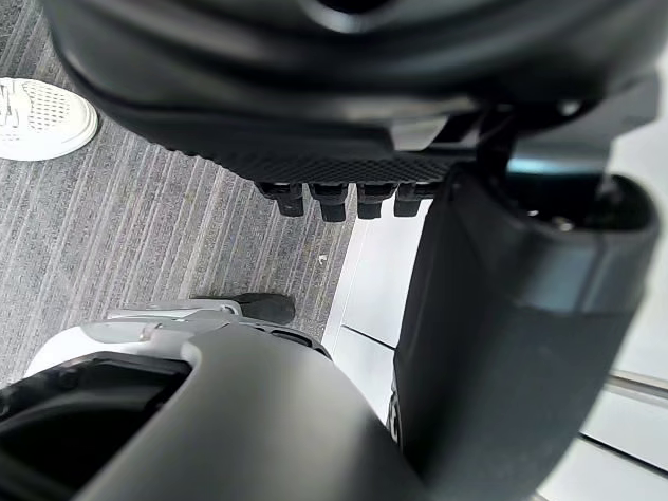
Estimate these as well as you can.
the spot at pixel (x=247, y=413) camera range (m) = 0.067
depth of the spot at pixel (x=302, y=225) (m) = 0.631
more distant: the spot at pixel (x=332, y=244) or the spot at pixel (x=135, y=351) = spot at pixel (x=332, y=244)
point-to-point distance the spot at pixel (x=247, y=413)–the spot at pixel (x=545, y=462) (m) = 0.058
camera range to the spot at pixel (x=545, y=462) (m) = 0.053
